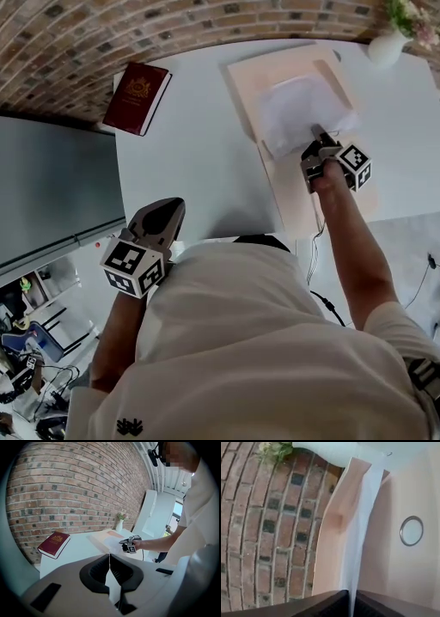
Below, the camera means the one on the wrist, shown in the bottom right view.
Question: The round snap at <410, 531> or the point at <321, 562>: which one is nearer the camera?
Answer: the round snap at <410, 531>

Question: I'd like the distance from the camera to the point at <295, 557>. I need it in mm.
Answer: 425 mm

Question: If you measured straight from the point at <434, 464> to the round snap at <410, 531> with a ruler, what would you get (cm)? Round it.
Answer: 7 cm

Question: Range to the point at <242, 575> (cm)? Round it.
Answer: 39 cm

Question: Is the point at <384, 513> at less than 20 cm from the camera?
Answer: yep

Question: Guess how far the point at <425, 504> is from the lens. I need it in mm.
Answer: 88 mm

